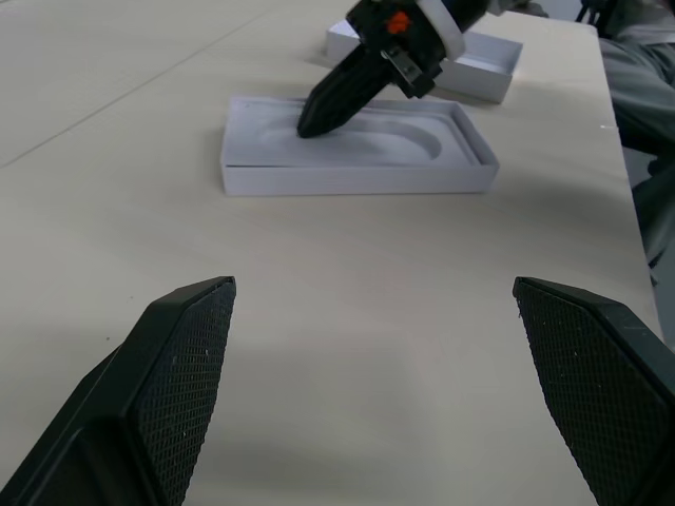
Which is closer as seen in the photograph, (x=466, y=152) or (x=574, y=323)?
(x=574, y=323)

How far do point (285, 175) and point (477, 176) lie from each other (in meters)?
0.121

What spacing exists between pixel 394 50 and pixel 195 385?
0.234 m

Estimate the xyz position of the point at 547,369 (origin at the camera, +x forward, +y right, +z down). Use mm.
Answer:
(87, 44, 24)

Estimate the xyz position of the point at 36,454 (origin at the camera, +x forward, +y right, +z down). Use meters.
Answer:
(0.053, -0.039, 0.026)

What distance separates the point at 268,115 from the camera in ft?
0.994

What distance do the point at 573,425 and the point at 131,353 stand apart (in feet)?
0.259

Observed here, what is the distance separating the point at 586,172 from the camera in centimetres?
30.3

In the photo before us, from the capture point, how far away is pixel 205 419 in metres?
0.080

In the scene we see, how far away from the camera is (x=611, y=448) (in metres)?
0.067

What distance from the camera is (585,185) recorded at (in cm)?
29.1

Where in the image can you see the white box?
(480, 63)

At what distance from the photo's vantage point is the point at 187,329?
7.3cm

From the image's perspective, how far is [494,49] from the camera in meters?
0.423

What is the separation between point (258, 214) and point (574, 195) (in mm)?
211

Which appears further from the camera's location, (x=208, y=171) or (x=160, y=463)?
(x=208, y=171)

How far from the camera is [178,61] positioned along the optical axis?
1.191 ft
